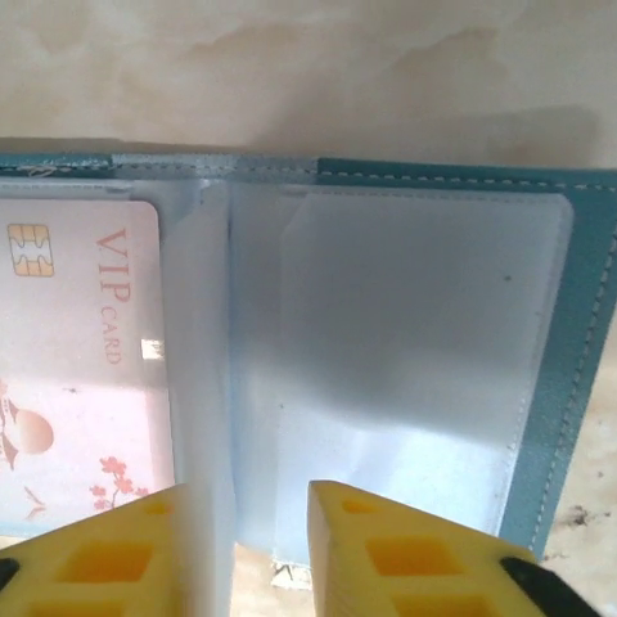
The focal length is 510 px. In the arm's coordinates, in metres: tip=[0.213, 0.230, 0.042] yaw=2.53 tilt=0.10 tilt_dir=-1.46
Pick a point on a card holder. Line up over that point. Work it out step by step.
Card holder: at (599, 321)
Going straight down, the gripper lands at: (268, 406)
Gap right in the image ≈ 0.075 m
Gap up in the image ≈ 0.023 m
Image right, in the arm's axes = (cos(yaw), sin(yaw)) = (cos(2.53), sin(2.53)) = (-0.819, 0.574)
Image up, in the arm's axes = (-sin(yaw), cos(yaw)) = (-0.574, -0.819)
Move = gap right · image right + gap up · image up = 0.075 · (-0.819, 0.574) + 0.023 · (-0.574, -0.819) = (-0.075, 0.024) m
New position = tip + move = (0.213, 0.230) + (-0.075, 0.024) = (0.138, 0.254) m
Length of the move = √((-0.075)² + 0.024²) = 0.079 m
Lined up before moving (within 0.02 m)? 0.079 ≥ 0.02, so no
